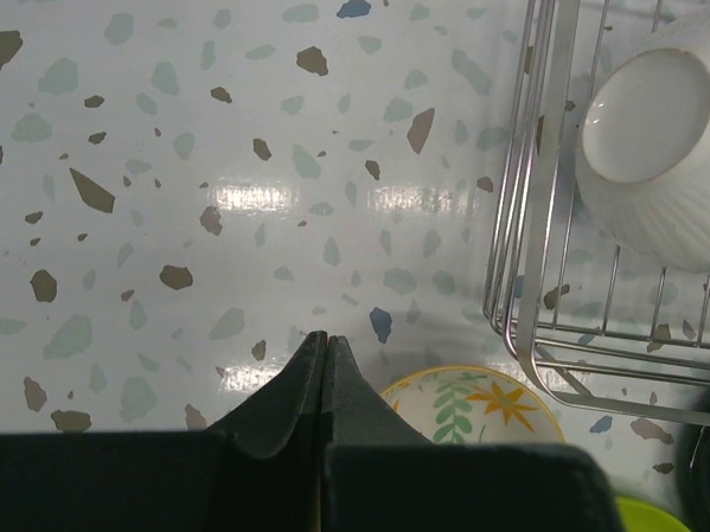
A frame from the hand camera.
### Please report the distance between the lens and pixel (110, 177).
A) 26.3 cm
B) 52.9 cm
C) 13.1 cm
A) 26.3 cm

### In this picture, how far from the camera is pixel (562, 269)?
A) 57.5 cm
B) 28.1 cm
B) 28.1 cm

### Checking: how far is pixel (624, 489) from my camera right now?
A) 29.4 cm
B) 13.7 cm
A) 29.4 cm

### what's the real distance pixel (377, 267) to pixel (178, 147)
A) 9.0 cm
B) 29.8 cm
C) 13.4 cm
D) 20.0 cm
C) 13.4 cm

### Say the depth of pixel (377, 267).
A) 55.8 cm
B) 13.6 cm
C) 6.7 cm
D) 27.6 cm
D) 27.6 cm

